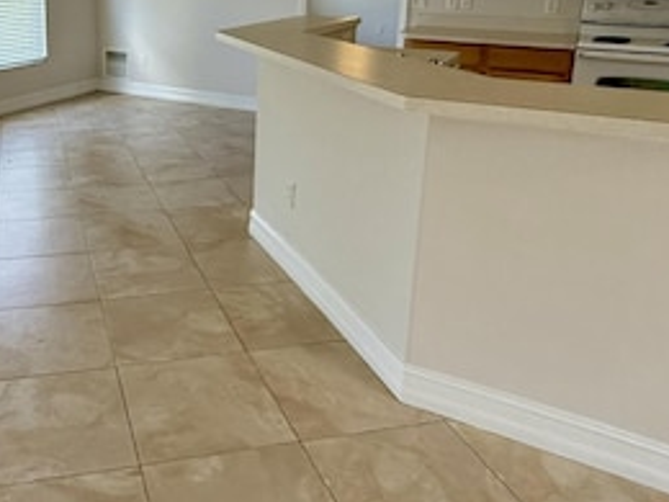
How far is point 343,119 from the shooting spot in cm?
264

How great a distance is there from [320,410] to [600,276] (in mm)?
961

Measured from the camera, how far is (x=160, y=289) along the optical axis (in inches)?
116

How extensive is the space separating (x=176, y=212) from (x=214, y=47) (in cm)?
291

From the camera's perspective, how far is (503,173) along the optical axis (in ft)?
6.98

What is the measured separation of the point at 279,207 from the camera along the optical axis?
3.35 metres

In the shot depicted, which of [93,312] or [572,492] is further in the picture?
[93,312]

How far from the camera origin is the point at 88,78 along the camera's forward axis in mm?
6603

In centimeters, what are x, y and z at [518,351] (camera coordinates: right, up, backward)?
(52, -28, -235)

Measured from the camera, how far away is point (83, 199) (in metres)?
3.82

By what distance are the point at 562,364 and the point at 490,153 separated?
69 centimetres

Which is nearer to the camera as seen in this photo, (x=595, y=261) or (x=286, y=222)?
(x=595, y=261)

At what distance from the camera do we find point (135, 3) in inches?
245

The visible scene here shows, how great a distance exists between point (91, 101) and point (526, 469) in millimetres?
5469

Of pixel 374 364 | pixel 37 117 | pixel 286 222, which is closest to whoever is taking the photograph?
pixel 374 364

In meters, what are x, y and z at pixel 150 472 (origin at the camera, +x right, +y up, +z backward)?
(-0.57, -0.65, -2.01)

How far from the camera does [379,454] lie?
2259mm

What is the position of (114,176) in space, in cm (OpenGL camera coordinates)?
(-154, 51, -426)

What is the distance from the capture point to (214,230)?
3.62 meters

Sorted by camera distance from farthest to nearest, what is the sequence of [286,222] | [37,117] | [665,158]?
[37,117], [286,222], [665,158]

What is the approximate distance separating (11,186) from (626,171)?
11.3 ft

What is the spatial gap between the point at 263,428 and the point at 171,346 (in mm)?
538

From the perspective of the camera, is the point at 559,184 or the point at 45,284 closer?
the point at 559,184
